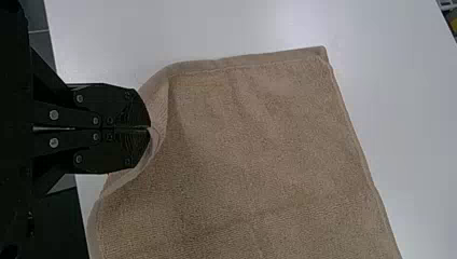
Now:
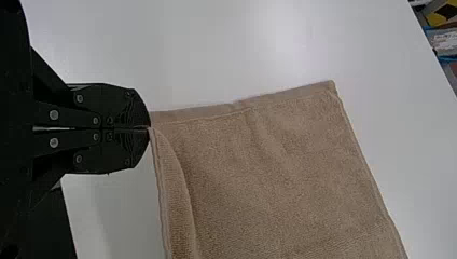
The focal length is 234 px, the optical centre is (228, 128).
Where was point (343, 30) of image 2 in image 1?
[371, 41]
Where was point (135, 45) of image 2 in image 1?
[157, 54]
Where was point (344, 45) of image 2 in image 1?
[372, 57]
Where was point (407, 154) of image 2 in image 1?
[437, 175]
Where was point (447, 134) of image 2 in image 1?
out of view
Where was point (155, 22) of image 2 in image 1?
[178, 29]
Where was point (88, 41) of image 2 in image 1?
[111, 49]
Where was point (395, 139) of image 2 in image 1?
[423, 159]
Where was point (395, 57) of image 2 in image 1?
[426, 71]
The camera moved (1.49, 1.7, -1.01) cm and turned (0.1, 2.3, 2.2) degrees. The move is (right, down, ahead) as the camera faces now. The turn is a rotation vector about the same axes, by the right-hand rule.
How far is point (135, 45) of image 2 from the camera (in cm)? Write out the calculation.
In image 1: (157, 54)
Lens distortion: small
Without the rotation = (157, 54) rotated by (-0.1, -2.3, -2.2) degrees = (144, 56)
Shift in y = 56 − 45 = 11 px
Pixels from centre = 56 − 128 = -72 px
Depth = (focal length × move down − pixels from centre × move ahead) ÷ shift = (234 × 1.7 − (-72) × (-1.01)) ÷ 11 = (397.8 − 72.72) ÷ 11 = 325.08 ÷ 11 = 29.6 cm
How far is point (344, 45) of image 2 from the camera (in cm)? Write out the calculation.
In image 1: (372, 57)
Lens distortion: small
Without the rotation = (372, 57) rotated by (-0.1, -2.3, -2.2) degrees = (357, 54)
Shift in x = 357 − 344 = 13 px
Pixels from centre = 357 − 228 = 129 px
Depth = (focal length × move right − pixels from centre × move ahead) ÷ shift = (234 × 1.49 − 129 × (-1.01)) ÷ 13 = (348.66 − (-130.29)) ÷ 13 = 478.95 ÷ 13 = 36.8 cm
